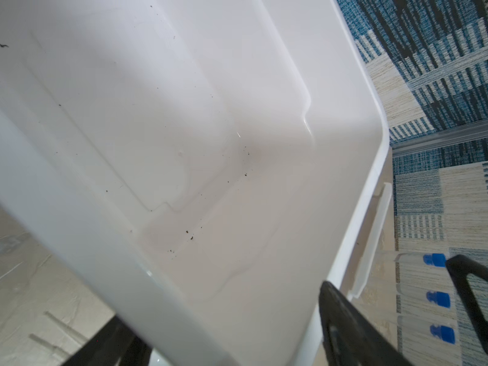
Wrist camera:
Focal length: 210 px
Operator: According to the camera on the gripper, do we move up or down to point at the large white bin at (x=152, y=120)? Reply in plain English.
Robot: Up.
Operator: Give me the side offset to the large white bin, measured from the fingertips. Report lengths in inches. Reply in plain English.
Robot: Something like 3.8 in to the left.
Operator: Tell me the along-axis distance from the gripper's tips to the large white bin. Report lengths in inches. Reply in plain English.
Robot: 6.9 in along the approach axis.
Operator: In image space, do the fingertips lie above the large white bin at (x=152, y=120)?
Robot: No.
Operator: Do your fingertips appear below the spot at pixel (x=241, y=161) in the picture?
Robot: Yes.
